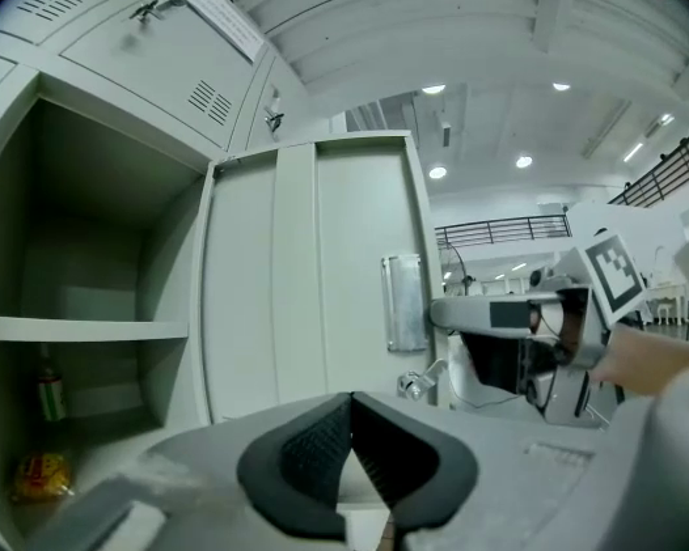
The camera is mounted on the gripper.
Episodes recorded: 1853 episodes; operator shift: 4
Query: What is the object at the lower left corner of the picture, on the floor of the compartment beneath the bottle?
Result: It is a yellow and red package that appears to have a shiny plastic wrapping.
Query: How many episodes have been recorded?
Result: 1853 episodes
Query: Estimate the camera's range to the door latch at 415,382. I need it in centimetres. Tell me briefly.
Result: About 15.0 cm from the camera.
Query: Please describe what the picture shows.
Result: The picture shows a wide-angle view of a pale metal locker with an open door, a bottle and a package inside its lower compartment, and gripping devices in the foreground and at the right, within a large white indoor space.
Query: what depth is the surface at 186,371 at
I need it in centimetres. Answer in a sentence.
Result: Its depth is about 21.1 cm.
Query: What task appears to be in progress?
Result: Opening or closing a locker door
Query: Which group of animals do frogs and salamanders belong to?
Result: Amphibians
